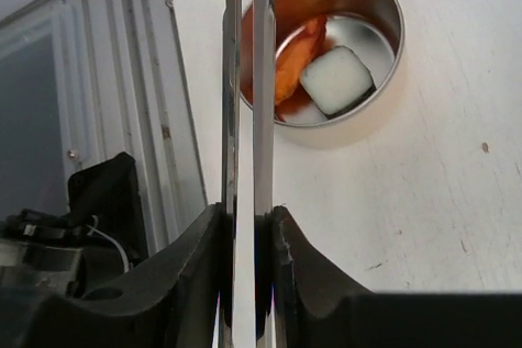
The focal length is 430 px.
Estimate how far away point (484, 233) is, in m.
0.276
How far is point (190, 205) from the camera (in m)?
0.371
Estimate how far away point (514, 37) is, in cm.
29.2
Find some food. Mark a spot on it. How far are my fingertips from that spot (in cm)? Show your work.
Where the fingertips would meet: pixel (247, 217), depth ≈ 14.9 cm
Food: pixel (337, 80), depth ≈ 29.4 cm
Ahead = object depth − fingertip depth = 29.4 − 14.9 = 14.5 cm
Right of the fingertips ≈ 5.5 cm
Down from the fingertips ≈ -7.7 cm
Straight-line distance = √(ahead² + right² + down²) = √(14.5² + 5.5² + (-7.7)²) = 17.3 cm
